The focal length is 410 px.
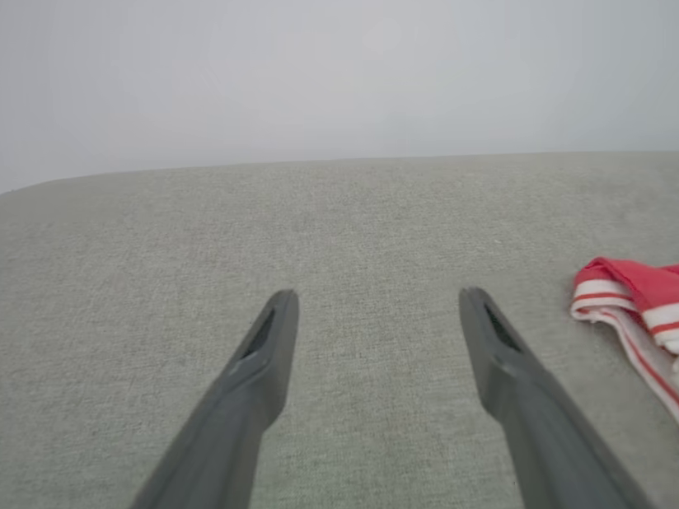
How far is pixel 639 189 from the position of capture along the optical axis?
0.32 metres

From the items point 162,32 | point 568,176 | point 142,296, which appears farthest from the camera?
point 162,32

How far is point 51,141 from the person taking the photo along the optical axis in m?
0.53

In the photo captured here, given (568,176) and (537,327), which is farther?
(568,176)

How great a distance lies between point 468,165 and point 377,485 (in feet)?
0.97

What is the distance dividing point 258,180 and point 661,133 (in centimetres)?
64.7

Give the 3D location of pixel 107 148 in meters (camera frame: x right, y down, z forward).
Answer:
(-0.293, -0.135, 0.537)

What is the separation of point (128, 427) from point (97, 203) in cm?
23.3

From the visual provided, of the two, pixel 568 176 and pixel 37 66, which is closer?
pixel 568 176

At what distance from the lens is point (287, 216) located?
0.31 metres

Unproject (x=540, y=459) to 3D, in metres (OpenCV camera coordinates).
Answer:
(0.032, 0.033, 0.063)

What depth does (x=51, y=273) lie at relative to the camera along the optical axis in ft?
0.94

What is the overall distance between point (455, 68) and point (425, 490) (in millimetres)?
502

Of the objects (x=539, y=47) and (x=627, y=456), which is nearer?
(x=627, y=456)

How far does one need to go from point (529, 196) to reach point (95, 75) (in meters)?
0.50

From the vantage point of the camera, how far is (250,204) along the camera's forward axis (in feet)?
1.10

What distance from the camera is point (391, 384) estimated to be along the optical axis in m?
0.20

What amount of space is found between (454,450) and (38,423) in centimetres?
18.9

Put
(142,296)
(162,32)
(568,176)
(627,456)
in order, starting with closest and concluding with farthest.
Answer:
(627,456), (142,296), (568,176), (162,32)

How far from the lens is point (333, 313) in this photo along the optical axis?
0.23 m

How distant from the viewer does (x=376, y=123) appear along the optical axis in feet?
1.80

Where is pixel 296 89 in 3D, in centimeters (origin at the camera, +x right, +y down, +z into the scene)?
(-5.5, -21.0, 51.5)

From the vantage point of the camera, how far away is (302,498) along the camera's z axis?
0.538 feet
